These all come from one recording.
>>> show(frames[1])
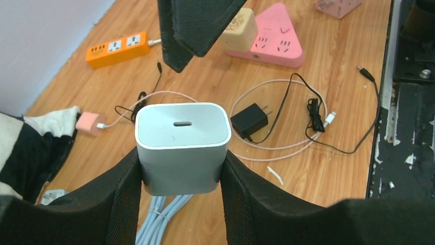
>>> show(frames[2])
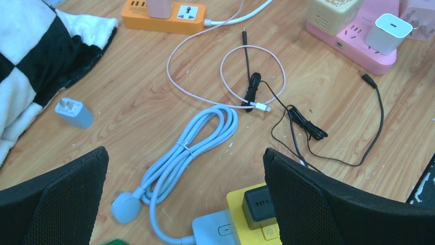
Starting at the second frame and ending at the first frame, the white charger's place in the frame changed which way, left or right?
left
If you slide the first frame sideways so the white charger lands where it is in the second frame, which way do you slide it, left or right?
right
